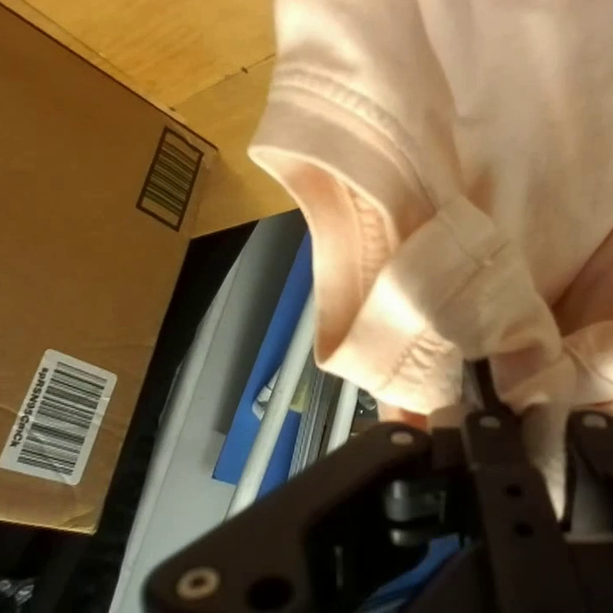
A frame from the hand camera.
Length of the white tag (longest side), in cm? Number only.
7.6
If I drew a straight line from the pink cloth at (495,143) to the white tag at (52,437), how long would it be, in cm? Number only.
35.8
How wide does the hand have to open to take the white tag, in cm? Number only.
4.9
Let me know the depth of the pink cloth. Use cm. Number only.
17.0
